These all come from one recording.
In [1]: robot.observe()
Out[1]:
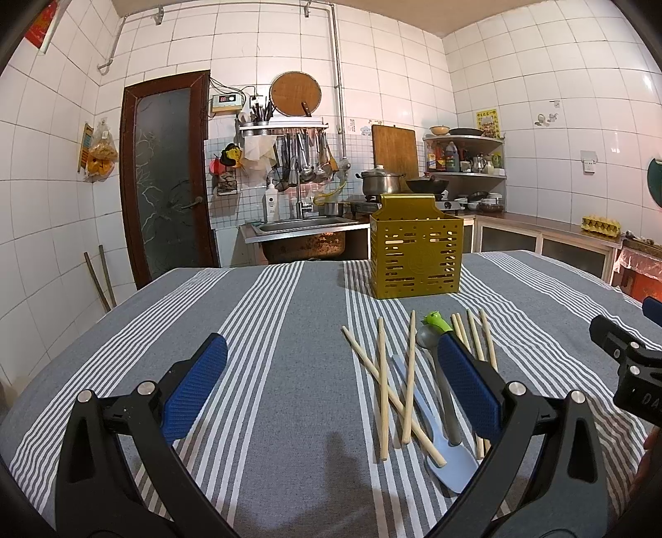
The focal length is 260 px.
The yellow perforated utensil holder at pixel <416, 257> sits 0.40 metres from the camera.
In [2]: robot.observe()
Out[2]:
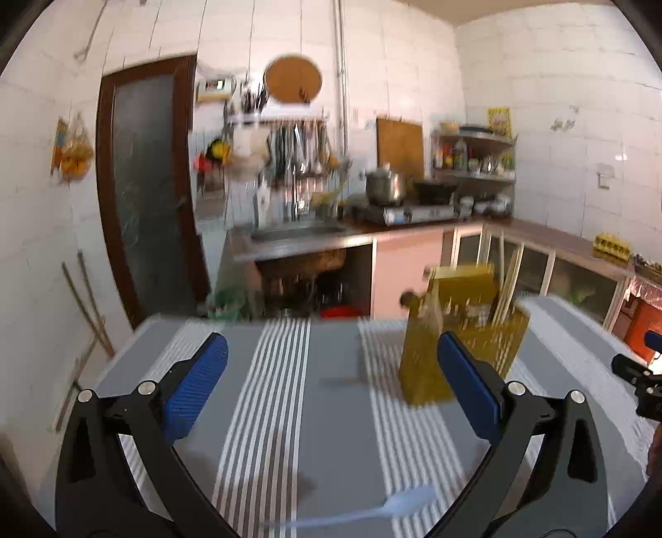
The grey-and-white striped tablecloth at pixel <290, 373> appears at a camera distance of 0.35 metres.
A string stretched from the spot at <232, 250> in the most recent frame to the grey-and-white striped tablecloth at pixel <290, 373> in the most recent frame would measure 0.77 metres.
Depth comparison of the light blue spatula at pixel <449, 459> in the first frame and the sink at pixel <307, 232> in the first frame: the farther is the sink.
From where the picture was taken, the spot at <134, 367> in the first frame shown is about 0.23 metres away.
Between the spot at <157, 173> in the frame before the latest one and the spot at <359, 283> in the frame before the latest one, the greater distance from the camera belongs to the spot at <157, 173> in the frame before the latest one.
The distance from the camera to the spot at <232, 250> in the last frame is 1.00 metres.
